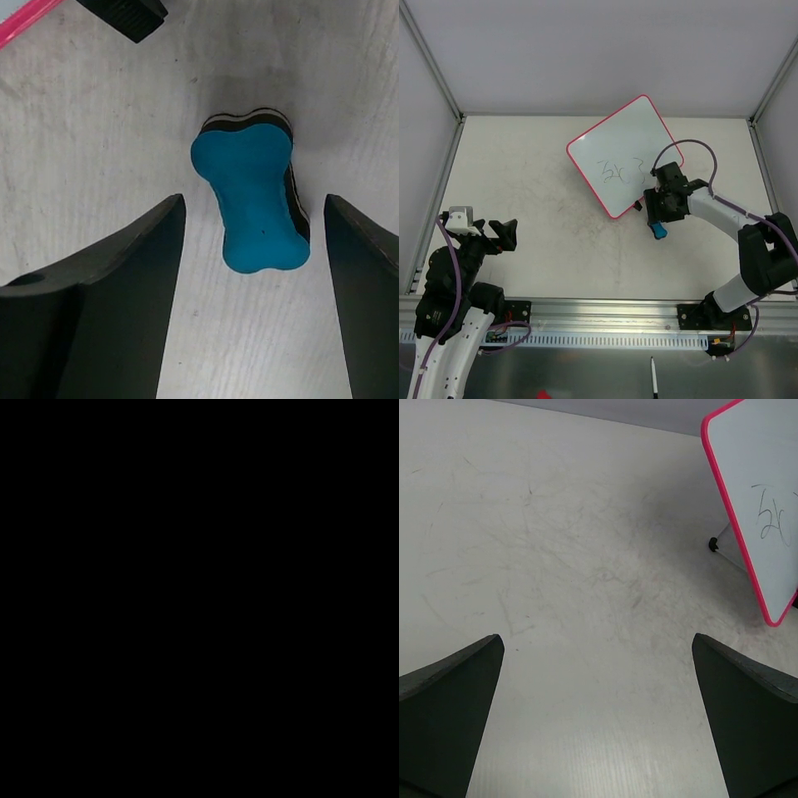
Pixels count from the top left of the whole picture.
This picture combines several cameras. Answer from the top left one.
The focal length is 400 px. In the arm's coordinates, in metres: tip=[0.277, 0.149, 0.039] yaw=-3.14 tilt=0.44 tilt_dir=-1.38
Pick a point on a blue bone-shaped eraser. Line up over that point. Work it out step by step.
Blue bone-shaped eraser: at (247, 175)
Spot straight below the gripper: (255, 191)
Error right in the image ≈ -0.003 m
Error up in the image ≈ 0.007 m
Image right, in the arm's axes = (cos(yaw), sin(yaw)) = (cos(-3.14), sin(-3.14)) = (-1.000, -0.002)
Image up, in the arm's axes = (-sin(yaw), cos(yaw)) = (0.002, -1.000)
Move = error right × image right + error up × image up = -0.003 × (-1.000, -0.002) + 0.007 × (0.002, -1.000) = (0.003, -0.007) m
New position = tip + move = (0.277, 0.149) + (0.003, -0.007) = (0.280, 0.142) m
Distance to move = √(0.003² + (-0.007)²) = 0.008 m
Lined up before the move (within 0.02 m)? 0.008 < 0.02, so yes
